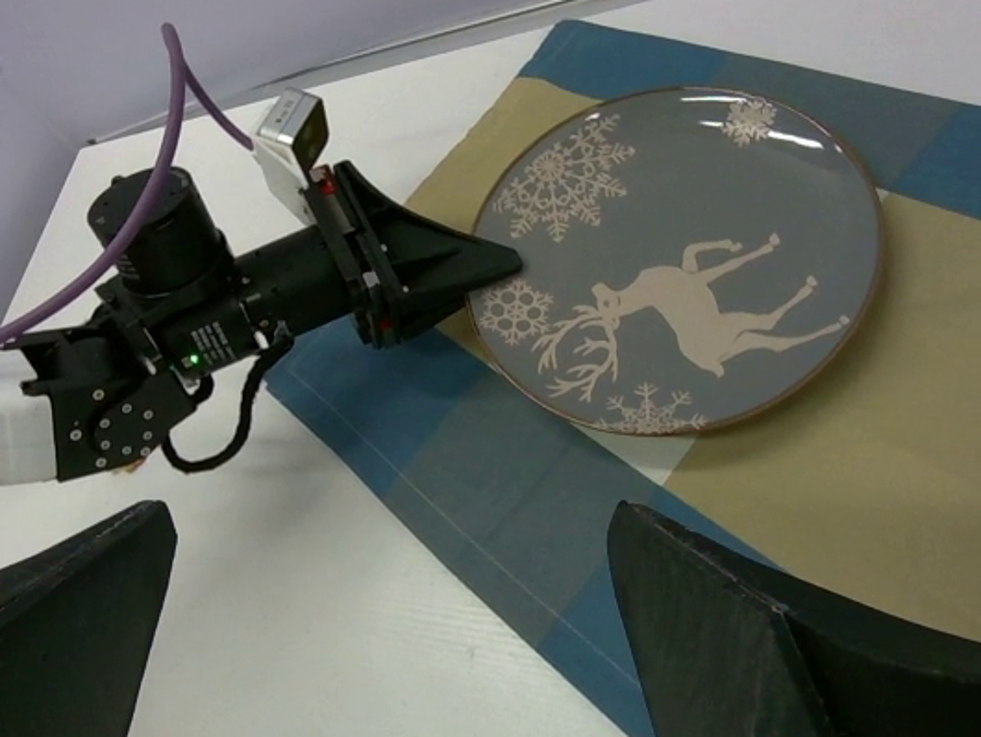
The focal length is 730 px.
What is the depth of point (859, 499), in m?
0.335
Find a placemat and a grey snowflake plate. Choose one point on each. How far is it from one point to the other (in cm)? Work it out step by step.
Placemat: at (846, 486), depth ~ 34.0 cm
Grey snowflake plate: at (695, 230), depth ~ 40.9 cm
Gap in the image plane ~ 14.4 cm
Depth gap = 40.9 - 34.0 = 6.9 cm
Distance = sqrt(gap in the image plane**2 + depth gap**2) = sqrt(14.4**2 + 6.9**2) = 16.0 cm
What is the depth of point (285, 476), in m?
0.519
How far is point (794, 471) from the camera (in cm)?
35.4
